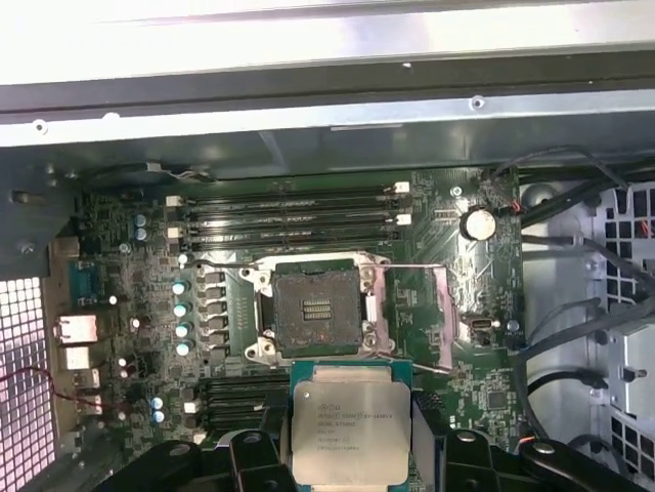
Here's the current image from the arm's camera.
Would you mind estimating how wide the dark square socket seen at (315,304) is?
Around 5.8 centimeters, I'd say.
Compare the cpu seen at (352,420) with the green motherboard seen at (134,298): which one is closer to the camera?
The cpu, by the look of it.
